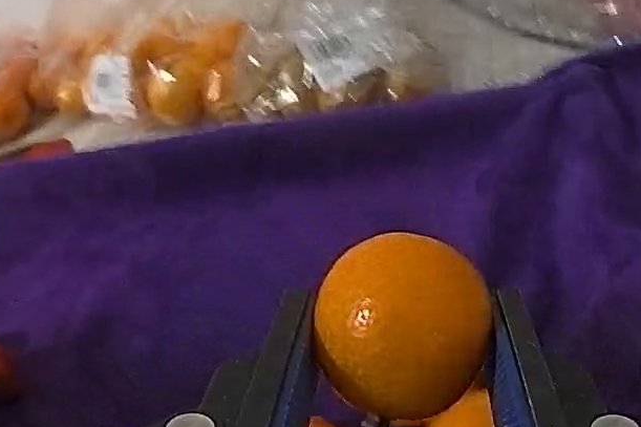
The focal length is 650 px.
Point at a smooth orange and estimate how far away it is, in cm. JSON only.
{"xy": [404, 303], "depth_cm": 10.3}
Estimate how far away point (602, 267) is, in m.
0.177
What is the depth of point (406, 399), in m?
0.101
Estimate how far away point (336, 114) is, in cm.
27.5
